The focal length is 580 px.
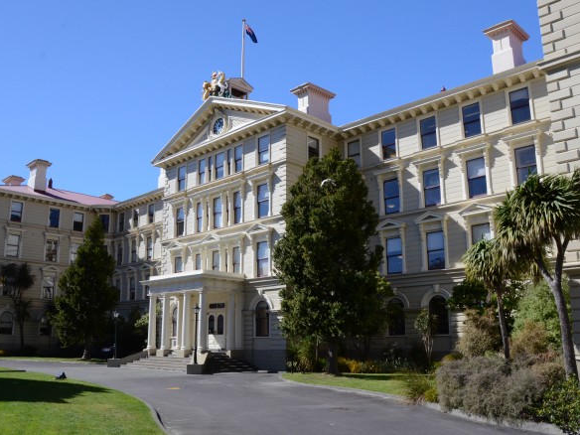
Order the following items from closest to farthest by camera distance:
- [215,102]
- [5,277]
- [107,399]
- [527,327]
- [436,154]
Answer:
[107,399], [527,327], [436,154], [215,102], [5,277]

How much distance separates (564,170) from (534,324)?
685 centimetres

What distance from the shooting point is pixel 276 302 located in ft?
114

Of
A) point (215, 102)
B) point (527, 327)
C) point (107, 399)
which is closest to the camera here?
point (107, 399)

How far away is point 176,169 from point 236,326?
47.1ft

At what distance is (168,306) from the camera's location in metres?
38.0

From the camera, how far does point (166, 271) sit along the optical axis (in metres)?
43.5

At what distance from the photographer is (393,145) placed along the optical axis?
35.2 meters

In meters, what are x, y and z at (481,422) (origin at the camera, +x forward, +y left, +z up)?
(14.71, -4.77, -5.13)

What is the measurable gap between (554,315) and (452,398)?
7553 mm

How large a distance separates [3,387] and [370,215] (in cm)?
1786

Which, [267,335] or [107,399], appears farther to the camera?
[267,335]

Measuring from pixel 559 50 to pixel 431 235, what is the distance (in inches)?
625

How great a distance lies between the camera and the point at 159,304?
45194 mm

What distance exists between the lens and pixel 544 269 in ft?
49.9

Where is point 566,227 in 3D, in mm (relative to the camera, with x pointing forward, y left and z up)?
(14447, -6741, -254)

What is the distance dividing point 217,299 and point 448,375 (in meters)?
23.5

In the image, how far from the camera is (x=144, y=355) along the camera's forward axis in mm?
37595

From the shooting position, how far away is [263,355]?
3453cm

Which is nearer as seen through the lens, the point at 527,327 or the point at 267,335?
the point at 527,327

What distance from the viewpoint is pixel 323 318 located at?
27.0 meters

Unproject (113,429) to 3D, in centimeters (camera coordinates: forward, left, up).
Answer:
(1234, 381, -459)

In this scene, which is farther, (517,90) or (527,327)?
(517,90)
